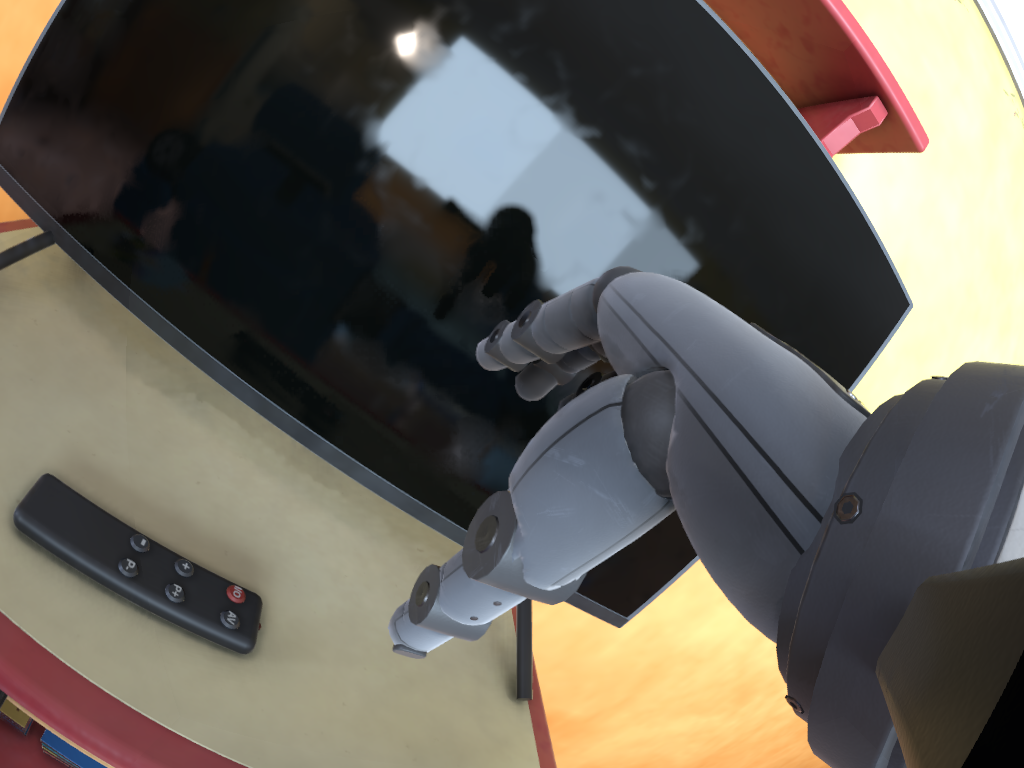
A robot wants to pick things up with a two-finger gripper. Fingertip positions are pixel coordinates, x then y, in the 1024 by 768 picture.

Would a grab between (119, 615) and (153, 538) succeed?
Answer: Yes

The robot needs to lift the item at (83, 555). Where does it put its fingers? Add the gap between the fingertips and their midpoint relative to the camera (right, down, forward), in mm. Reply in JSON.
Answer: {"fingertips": [[108, 620], [176, 542]], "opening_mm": 79, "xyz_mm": [-209, 110, 209]}

